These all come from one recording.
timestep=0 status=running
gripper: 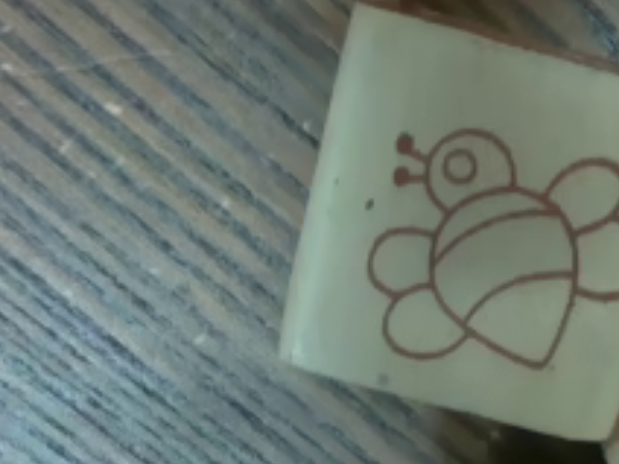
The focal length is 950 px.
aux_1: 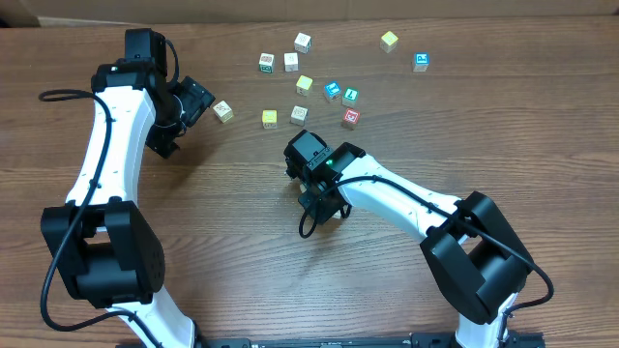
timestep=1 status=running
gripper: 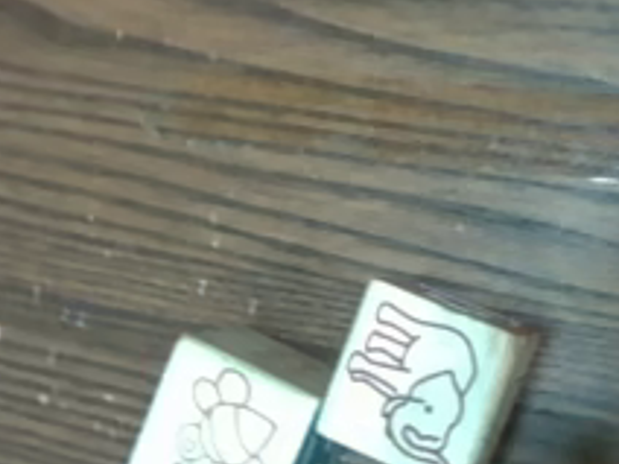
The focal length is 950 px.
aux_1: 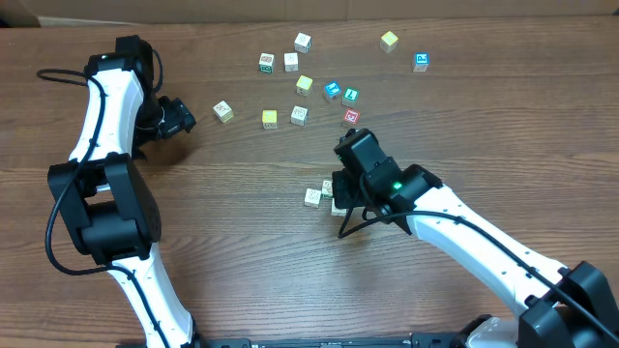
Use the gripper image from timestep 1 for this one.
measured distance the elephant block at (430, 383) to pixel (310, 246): 5.3 centimeters
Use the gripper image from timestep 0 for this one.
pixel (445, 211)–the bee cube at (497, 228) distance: 0.4 centimeters
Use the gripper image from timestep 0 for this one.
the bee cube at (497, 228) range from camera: 7.4 centimeters
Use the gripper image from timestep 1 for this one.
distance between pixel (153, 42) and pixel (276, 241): 5.4 centimeters
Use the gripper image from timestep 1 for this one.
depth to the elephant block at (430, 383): 16.5 centimeters
